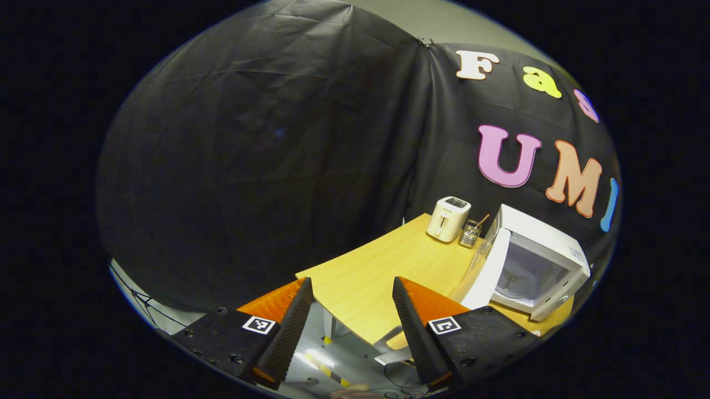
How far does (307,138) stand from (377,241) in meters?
0.433

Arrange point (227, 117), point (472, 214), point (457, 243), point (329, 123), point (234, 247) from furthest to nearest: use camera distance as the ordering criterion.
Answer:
point (472, 214) → point (457, 243) → point (329, 123) → point (234, 247) → point (227, 117)

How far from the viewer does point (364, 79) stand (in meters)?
0.523

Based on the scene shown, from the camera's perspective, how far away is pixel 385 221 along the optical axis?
40.33 inches

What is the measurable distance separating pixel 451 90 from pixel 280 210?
3.466ft

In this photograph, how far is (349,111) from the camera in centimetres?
54.0

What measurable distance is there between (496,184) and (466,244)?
35.9 centimetres

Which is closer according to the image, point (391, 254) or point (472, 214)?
point (391, 254)

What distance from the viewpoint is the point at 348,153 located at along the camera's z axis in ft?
1.979

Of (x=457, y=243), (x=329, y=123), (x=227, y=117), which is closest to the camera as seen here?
(x=227, y=117)

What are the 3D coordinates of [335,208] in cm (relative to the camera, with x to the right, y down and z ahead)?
(-7.0, 2.1, 64.8)

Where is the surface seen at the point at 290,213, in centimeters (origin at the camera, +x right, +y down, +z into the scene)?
(-19.8, 3.5, 52.3)

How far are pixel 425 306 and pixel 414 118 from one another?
955 mm

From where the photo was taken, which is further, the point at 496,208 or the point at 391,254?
the point at 496,208

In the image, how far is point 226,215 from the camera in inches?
15.34

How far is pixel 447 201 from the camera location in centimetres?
62.6

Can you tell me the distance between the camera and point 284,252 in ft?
1.820

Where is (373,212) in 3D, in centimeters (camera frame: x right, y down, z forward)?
(9.7, 5.6, 92.2)

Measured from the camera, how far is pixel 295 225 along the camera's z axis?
1.803 ft

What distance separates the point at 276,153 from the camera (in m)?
0.431

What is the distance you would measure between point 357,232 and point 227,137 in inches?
26.50

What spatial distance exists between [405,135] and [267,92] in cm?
69.3

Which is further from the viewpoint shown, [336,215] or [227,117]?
[336,215]
